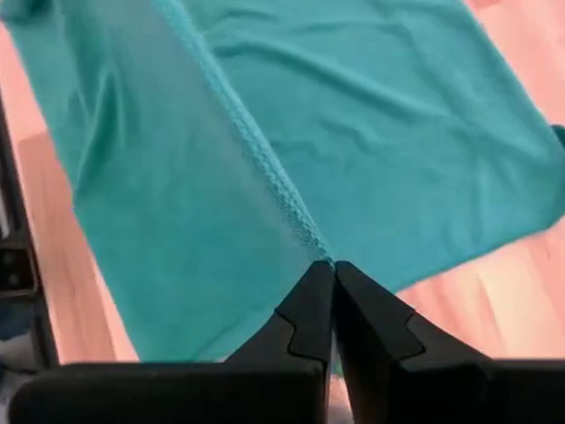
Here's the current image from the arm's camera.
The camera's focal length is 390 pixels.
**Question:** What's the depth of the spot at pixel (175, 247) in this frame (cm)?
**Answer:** About 35.0 cm.

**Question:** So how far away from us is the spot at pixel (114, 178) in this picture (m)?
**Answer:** About 0.369 m.

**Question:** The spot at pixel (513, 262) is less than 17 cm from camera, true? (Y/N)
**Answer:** N.

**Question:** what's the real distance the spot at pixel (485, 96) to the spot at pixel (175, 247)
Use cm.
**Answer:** About 29.9 cm.

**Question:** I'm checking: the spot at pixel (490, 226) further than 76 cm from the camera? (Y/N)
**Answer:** N.

